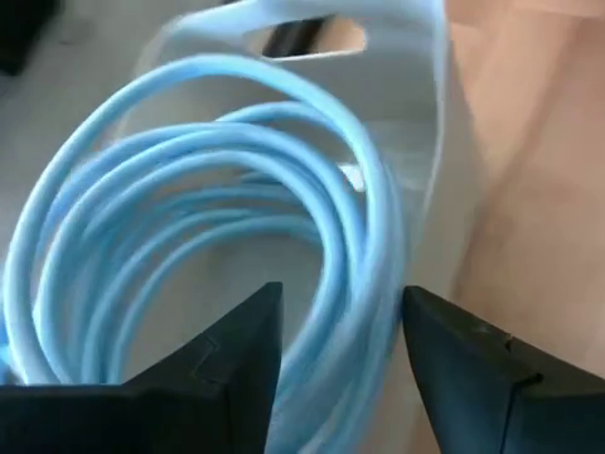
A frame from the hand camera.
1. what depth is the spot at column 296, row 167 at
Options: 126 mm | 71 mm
126 mm
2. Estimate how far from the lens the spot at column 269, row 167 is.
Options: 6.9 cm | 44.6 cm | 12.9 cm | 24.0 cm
12.9 cm
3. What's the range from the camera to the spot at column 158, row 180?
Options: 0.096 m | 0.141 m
0.141 m
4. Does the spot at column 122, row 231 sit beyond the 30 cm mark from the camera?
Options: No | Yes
No
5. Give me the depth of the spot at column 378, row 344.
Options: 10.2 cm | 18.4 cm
10.2 cm
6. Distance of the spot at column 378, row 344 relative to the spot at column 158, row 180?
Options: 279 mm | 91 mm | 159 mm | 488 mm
91 mm
